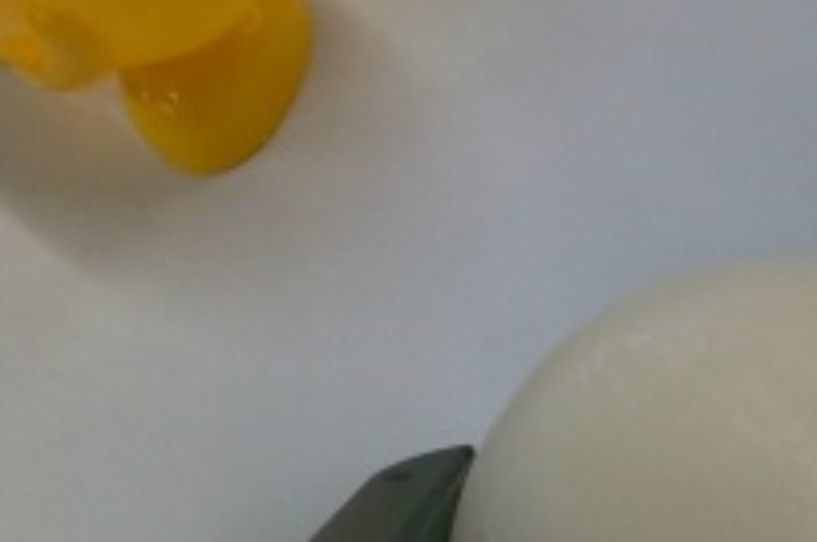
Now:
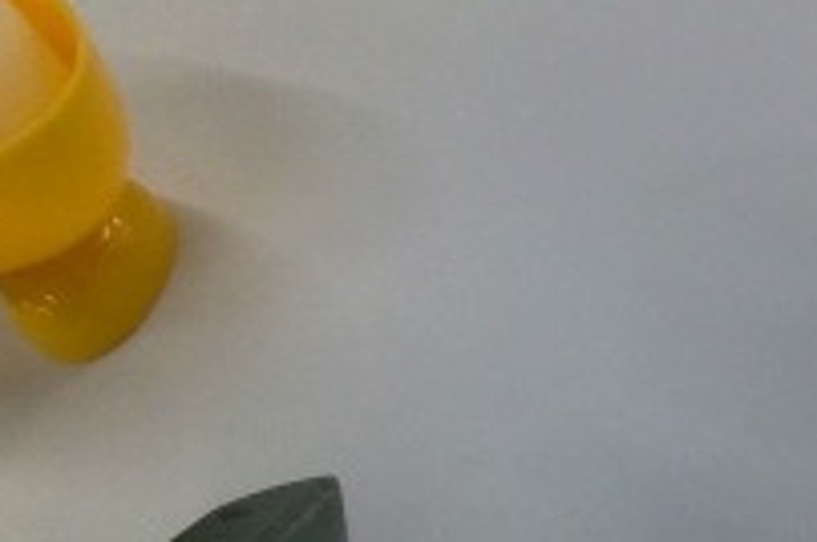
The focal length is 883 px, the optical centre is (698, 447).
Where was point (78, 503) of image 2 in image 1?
[199, 346]
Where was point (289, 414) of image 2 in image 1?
[435, 287]
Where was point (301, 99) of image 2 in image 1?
out of view
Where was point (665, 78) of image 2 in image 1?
out of view
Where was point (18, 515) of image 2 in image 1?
[134, 346]
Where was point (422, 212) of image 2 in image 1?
[602, 56]
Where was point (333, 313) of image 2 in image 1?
[491, 169]
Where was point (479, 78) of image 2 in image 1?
out of view
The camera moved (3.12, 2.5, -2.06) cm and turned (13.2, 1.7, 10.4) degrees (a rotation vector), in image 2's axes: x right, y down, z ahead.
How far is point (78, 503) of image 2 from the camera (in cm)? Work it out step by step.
In image 1: (199, 346)
Lens distortion: small
Without the rotation = (199, 346) rotated by (-13.2, -1.7, -10.4) degrees = (166, 647)
Shift in y = 647 − 503 = 144 px
Pixels from centre = 647 − 447 = 200 px
Depth = (focal length × move down − pixels from centre × move ahead) ÷ shift = (883 × 2.5 − 200 × (-2.06)) ÷ 144 = (2207.5 − (-412)) ÷ 144 = 2619.5 ÷ 144 = 18.2 cm
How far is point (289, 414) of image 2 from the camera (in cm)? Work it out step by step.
In image 1: (435, 287)
Lens distortion: small
Without the rotation = (435, 287) rotated by (-13.2, -1.7, -10.4) degrees = (402, 543)
Shift in y = 543 − 414 = 129 px
Pixels from centre = 543 − 447 = 96 px
Depth = (focal length × move down − pixels from centre × move ahead) ÷ shift = (883 × 2.5 − 96 × (-2.06)) ÷ 129 = (2207.5 − (-197.76)) ÷ 129 = 2405.26 ÷ 129 = 18.6 cm
